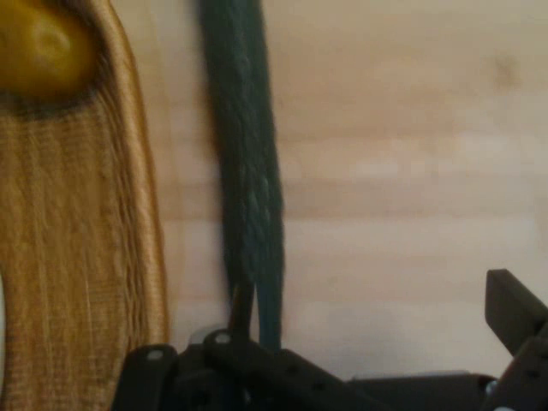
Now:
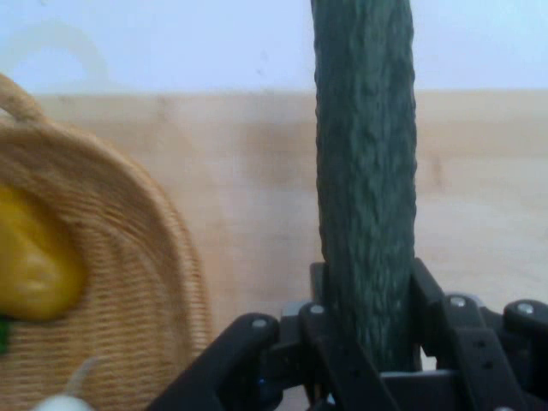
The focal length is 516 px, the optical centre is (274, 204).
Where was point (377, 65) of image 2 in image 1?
out of view
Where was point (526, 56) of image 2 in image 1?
out of view
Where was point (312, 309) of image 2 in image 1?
on the gripper
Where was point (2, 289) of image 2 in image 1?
out of view
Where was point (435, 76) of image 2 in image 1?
out of view
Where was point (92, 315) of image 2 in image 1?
[4, 136]
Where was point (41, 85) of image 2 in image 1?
out of view
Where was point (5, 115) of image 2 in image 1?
out of view
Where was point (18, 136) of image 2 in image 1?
out of view
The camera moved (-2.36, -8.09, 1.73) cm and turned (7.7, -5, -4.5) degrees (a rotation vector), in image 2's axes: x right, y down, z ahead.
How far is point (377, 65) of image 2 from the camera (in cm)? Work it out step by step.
In image 1: out of view, so can't triangulate
Estimated depth: about 14.7 cm
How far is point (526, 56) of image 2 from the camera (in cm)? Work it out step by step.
In image 1: out of view, so can't triangulate
Estimated depth: about 33.6 cm
